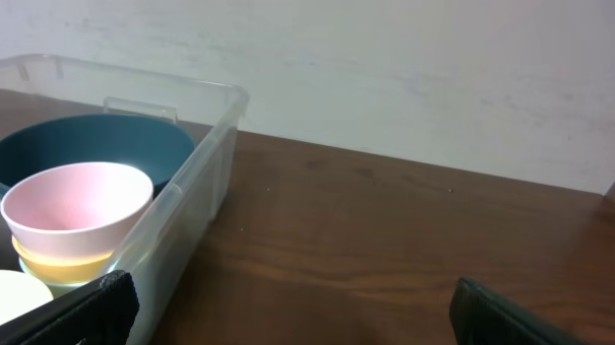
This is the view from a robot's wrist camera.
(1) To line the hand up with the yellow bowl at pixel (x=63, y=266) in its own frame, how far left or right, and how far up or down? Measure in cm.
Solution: left: 11.8 cm, down: 4.0 cm
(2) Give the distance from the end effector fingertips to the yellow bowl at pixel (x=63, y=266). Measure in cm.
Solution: 14.0 cm
